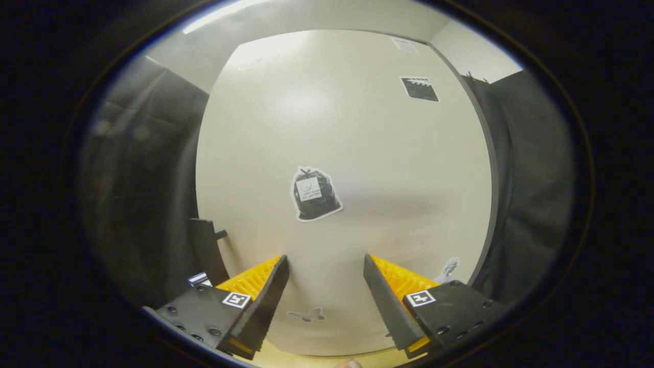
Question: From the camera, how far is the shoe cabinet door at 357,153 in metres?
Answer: 0.143

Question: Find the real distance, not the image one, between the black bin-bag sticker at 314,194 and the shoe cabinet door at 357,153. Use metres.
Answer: 0.056

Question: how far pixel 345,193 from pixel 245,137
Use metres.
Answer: 0.120

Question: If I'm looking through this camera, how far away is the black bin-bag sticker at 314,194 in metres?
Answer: 0.143

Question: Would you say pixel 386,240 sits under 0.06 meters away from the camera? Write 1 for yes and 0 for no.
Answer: 0

